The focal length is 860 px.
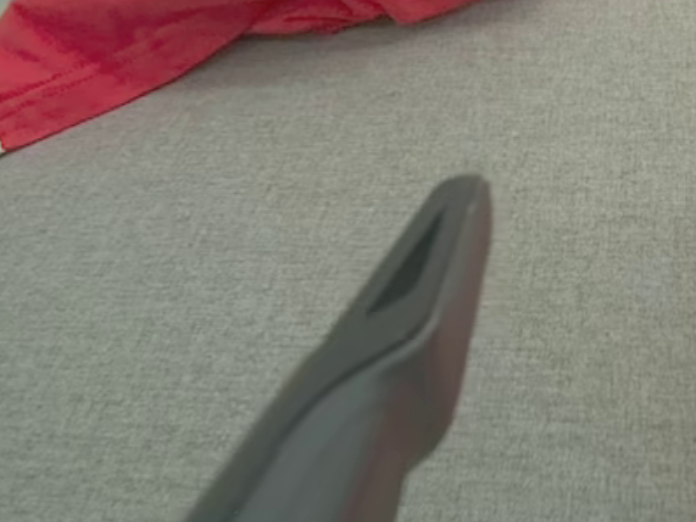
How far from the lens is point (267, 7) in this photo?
1.106ft

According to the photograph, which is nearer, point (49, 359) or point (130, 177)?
point (49, 359)

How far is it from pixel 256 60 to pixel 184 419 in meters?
0.159

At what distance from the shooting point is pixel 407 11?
1.066 ft

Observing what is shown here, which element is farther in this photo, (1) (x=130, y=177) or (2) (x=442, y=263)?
(1) (x=130, y=177)

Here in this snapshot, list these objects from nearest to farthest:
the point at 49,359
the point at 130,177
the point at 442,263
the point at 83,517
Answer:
the point at 442,263
the point at 83,517
the point at 49,359
the point at 130,177

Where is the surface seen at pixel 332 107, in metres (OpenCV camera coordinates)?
(-0.006, -0.055, 0.319)

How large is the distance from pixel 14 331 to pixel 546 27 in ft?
0.657

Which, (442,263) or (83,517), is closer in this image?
(442,263)

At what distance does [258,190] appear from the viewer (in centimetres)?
29.8

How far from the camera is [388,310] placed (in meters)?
0.089

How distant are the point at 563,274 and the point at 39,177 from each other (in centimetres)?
19.7

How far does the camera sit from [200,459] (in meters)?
0.242

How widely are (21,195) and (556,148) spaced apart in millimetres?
186

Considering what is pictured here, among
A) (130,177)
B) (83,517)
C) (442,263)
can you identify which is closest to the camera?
(442,263)

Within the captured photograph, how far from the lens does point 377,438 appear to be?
80 millimetres

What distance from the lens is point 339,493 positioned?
0.075 m

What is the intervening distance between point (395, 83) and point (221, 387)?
128 millimetres

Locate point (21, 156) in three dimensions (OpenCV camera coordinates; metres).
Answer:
(-0.116, -0.040, 0.362)

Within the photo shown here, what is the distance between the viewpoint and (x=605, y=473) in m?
0.205

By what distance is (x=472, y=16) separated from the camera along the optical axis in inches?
13.31

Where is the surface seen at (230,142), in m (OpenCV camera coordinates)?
(-0.039, -0.042, 0.320)

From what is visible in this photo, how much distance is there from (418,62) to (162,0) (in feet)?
0.295
